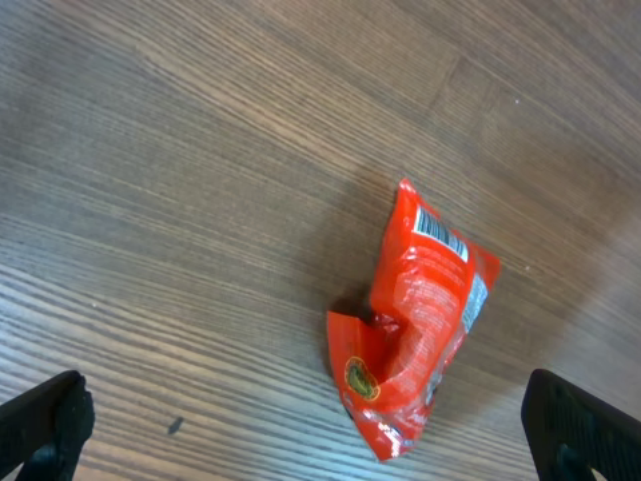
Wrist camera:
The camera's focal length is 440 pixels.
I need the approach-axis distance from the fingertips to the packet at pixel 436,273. around 140 millimetres
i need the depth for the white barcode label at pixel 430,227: around 251 millimetres
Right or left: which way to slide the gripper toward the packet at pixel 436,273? right
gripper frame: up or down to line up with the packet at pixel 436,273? down
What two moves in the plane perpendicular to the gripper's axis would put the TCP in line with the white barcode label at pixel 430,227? right 70 millimetres and down 31 millimetres
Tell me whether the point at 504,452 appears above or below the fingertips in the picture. below
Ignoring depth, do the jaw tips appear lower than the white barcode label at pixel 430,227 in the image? yes
